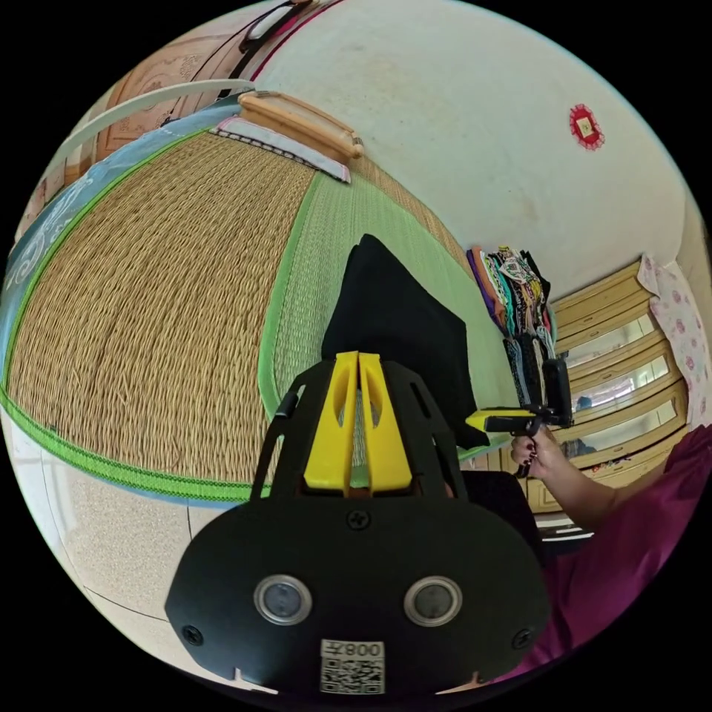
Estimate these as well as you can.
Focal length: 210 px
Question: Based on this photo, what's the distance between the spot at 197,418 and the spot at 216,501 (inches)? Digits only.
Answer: 2.9

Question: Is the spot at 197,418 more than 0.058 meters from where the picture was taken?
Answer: yes

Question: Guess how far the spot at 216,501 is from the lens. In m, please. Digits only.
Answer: 0.127

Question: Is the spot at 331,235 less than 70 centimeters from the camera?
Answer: yes

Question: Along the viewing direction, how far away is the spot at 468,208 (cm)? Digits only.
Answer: 91.2

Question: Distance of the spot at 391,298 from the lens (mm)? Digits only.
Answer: 354

